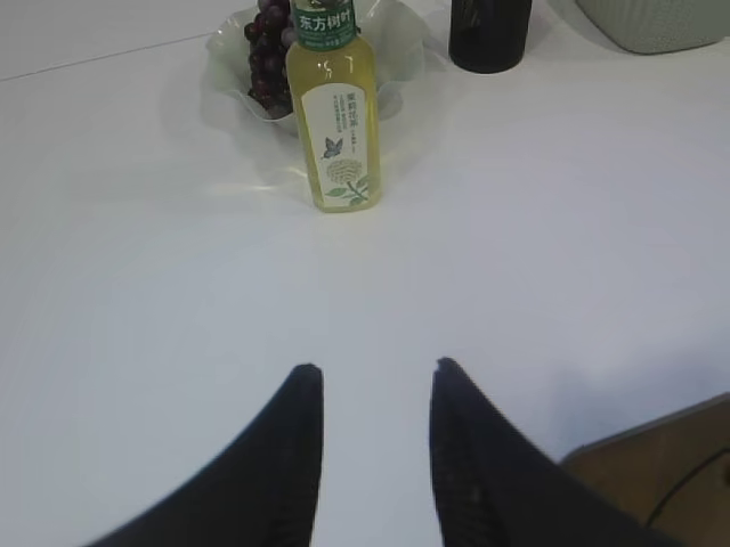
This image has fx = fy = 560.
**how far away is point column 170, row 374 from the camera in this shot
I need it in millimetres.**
Roughly 396 millimeters.

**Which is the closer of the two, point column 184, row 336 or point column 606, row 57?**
Point column 184, row 336.

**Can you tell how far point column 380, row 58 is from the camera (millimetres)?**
Roughly 602 millimeters.

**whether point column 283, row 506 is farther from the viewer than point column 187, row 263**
No.

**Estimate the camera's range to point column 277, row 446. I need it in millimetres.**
Roughly 85 millimeters.

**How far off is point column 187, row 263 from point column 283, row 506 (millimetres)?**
Roughly 403 millimeters.

